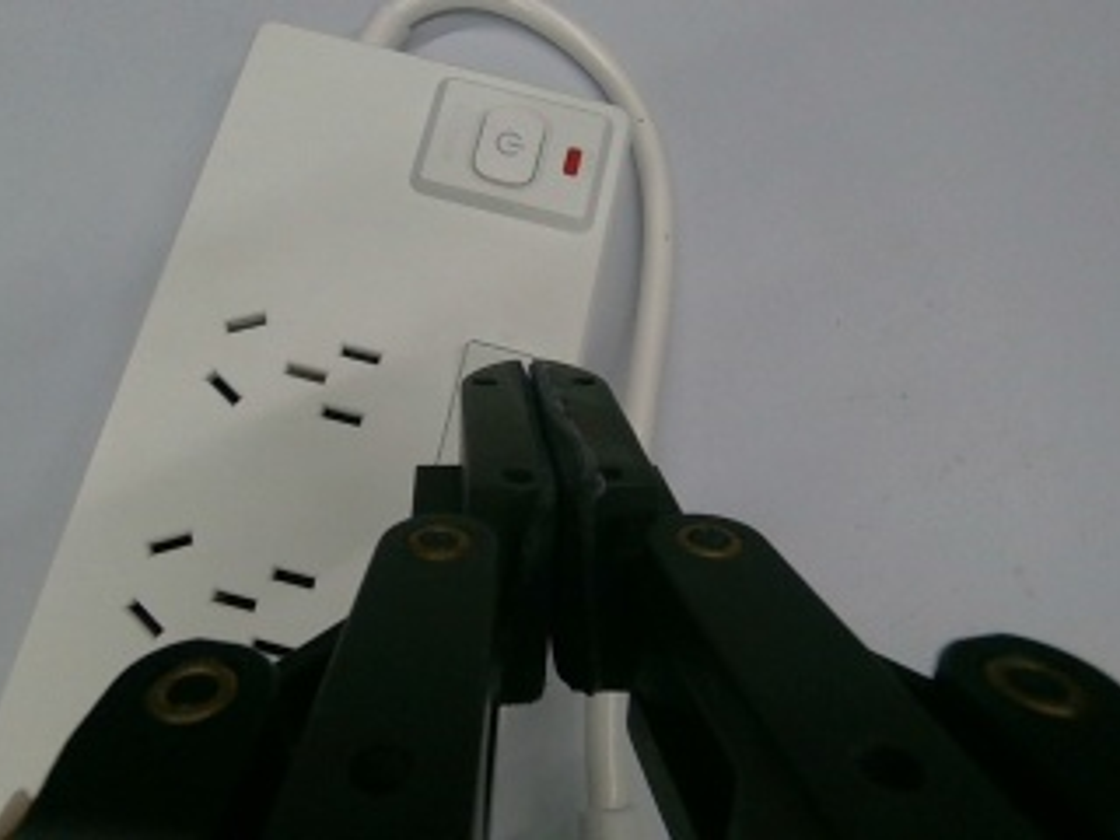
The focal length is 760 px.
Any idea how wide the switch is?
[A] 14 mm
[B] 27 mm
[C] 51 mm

[A] 14 mm

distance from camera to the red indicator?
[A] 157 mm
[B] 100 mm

[A] 157 mm

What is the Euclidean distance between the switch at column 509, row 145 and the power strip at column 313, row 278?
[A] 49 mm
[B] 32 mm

[A] 49 mm

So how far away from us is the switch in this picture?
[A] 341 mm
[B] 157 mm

[B] 157 mm

